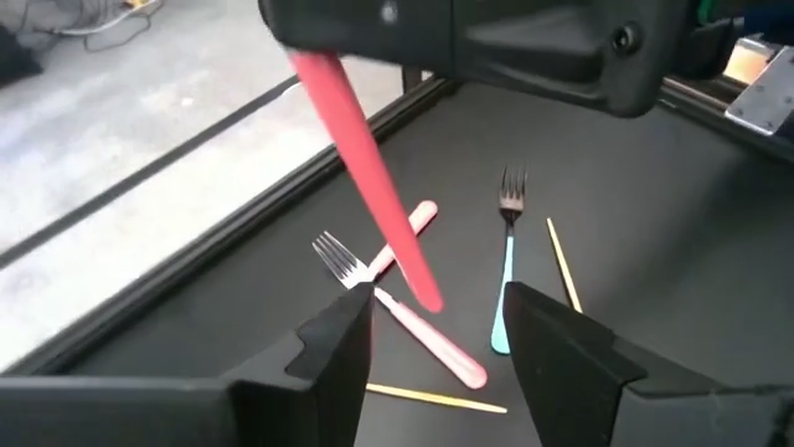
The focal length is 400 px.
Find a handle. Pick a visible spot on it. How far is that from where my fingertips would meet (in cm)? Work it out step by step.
Where the fingertips would meet: at (437, 298), depth ~ 11.0 cm
Handle: at (464, 366), depth ~ 32.5 cm
Forward = object depth - fingertip depth = 32.5 - 11.0 = 21.5 cm
Right of the fingertips ~ 4.2 cm
Down from the fingertips ~ 9.3 cm
Distance = sqrt(forward**2 + right**2 + down**2) = sqrt(21.5**2 + 4.2**2 + 9.3**2) = 23.8 cm
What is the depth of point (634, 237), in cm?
38.9
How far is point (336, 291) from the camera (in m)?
0.375
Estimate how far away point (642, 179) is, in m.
0.426
